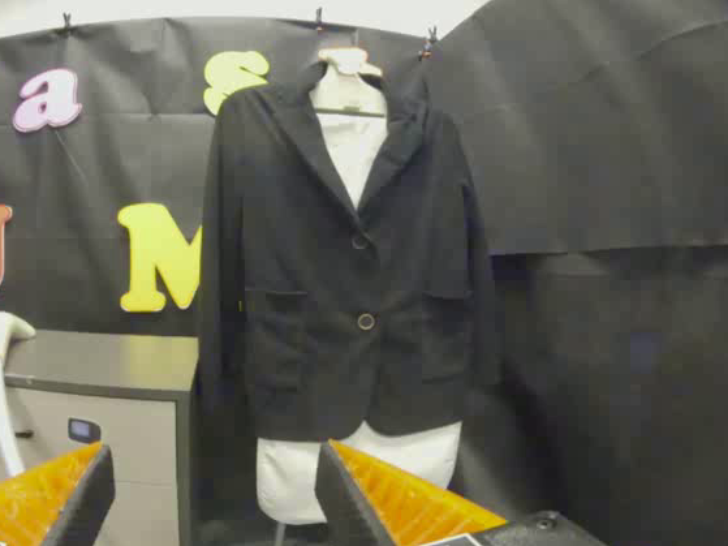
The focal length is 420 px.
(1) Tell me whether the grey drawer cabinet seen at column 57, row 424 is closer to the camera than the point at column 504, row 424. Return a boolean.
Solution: True
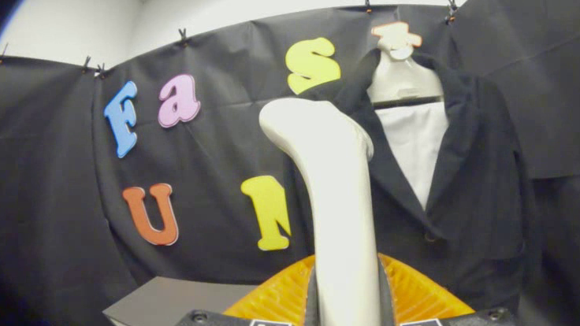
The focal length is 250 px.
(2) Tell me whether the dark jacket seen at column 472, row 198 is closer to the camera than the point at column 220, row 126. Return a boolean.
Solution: True
